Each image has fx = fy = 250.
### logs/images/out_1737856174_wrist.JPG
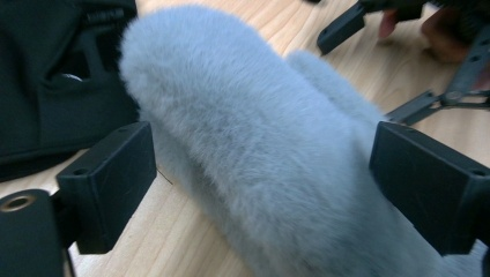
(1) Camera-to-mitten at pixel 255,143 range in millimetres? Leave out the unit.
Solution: 94
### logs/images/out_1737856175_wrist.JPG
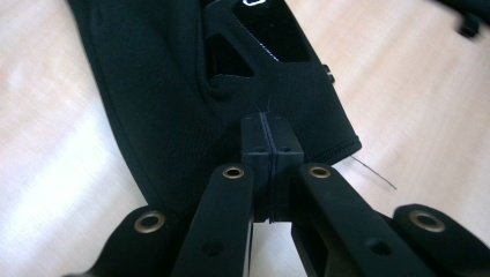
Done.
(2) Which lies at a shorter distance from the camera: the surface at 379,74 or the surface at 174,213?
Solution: surface at 174,213
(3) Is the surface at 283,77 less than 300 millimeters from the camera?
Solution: yep
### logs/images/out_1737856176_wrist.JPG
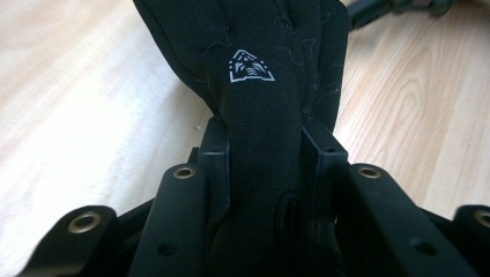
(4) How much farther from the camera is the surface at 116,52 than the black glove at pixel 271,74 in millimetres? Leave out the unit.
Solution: 69
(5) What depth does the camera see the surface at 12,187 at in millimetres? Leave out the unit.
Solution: 131
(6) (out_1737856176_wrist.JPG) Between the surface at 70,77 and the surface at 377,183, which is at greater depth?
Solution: surface at 70,77
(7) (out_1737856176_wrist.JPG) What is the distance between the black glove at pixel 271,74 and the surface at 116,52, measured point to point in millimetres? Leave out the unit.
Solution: 121
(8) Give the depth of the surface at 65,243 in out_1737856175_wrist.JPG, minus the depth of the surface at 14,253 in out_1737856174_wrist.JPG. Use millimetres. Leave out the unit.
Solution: 48
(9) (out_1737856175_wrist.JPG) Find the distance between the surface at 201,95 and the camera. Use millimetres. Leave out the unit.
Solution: 107
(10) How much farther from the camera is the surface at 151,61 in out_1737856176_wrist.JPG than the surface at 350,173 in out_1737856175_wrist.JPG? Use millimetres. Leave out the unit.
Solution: 51
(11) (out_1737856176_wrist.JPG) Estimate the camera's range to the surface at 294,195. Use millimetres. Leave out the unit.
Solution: 84
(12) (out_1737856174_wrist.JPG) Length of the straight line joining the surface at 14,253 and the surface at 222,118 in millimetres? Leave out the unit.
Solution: 68
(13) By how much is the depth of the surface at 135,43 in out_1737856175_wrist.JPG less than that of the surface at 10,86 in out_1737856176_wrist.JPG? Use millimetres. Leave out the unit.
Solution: 40
